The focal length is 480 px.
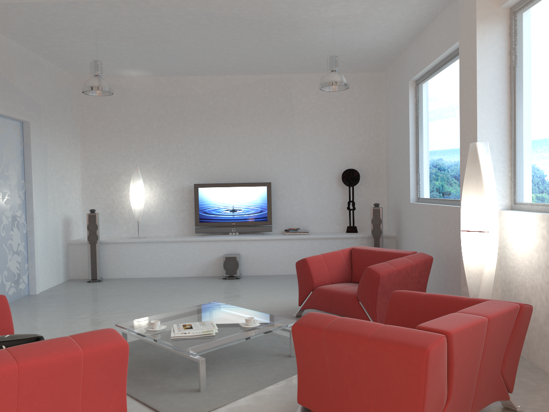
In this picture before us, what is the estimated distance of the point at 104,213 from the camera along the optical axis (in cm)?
859

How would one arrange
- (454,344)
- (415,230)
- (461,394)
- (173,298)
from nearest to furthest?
(454,344)
(461,394)
(173,298)
(415,230)

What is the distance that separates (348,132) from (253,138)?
5.62ft

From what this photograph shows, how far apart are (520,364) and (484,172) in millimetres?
1552

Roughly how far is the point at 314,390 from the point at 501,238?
250 cm

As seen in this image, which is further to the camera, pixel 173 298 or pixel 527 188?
pixel 173 298

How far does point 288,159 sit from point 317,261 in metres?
3.67

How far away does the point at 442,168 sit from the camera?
20.0 ft

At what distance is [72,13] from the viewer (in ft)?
17.9

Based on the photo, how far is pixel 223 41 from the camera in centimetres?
657

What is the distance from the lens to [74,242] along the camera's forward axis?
26.1ft

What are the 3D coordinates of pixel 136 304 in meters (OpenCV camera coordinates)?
(-1.76, 1.26, 6.10)

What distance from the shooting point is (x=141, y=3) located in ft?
17.1

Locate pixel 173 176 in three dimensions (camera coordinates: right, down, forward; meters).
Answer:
(-1.82, -0.53, 8.57)

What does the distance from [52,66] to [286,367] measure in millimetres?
6255

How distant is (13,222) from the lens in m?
6.46

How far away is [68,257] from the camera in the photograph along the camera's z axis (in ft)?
26.2

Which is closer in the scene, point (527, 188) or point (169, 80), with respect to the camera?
point (527, 188)

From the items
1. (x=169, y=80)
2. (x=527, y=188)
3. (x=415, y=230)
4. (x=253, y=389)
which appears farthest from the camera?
(x=169, y=80)

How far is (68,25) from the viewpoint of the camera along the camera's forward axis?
584 centimetres

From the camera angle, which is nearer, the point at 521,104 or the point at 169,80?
the point at 521,104

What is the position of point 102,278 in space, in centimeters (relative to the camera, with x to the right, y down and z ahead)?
(-283, 119, 783)

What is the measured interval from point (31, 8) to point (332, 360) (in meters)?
5.06
